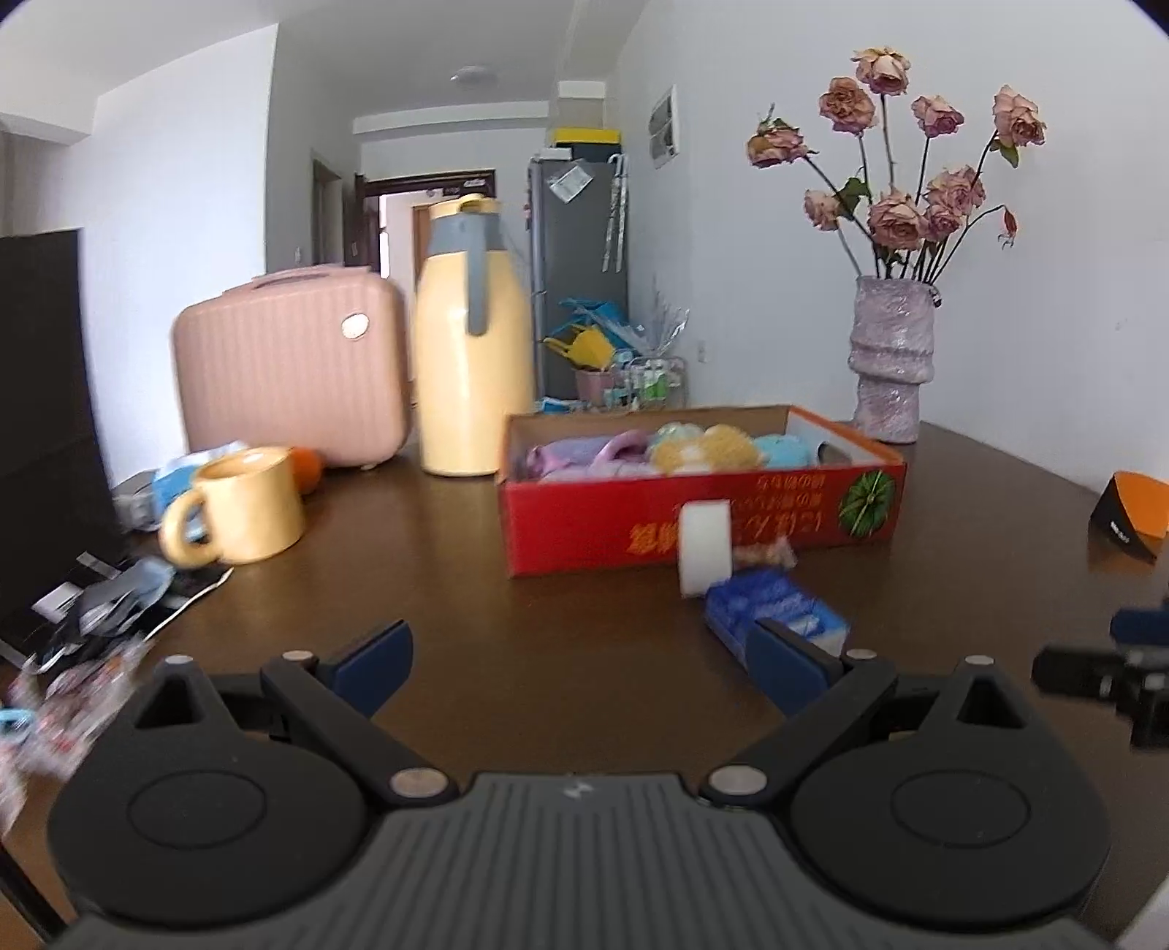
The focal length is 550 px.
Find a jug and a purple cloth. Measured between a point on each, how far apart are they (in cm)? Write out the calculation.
Jug: at (473, 318), depth ≈ 53.3 cm
Purple cloth: at (630, 443), depth ≈ 48.8 cm
Offset in the image plane ≈ 20.5 cm
Depth offset = 53.3 - 48.8 = 4.5 cm
Total distance = sqrt(offset in the image plane^2 + depth offset^2) = sqrt(20.5^2 + 4.5^2) = 21.0 cm
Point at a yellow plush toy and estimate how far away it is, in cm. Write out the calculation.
Pixel: (724, 446)
Edges: (650, 453), (755, 445)
Apparent span = sqrt((755 - 650)^2 + (453 - 445)^2) = 105 px
Real span ≈ 9.6 cm
Depth = focal length * real span / apparent span = 550 * 9.6 / 105 = 50.3 cm
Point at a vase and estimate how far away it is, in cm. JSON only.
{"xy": [890, 357], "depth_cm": 67.4}
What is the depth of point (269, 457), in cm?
45.6
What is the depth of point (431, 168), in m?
4.10
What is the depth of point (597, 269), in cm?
306.2
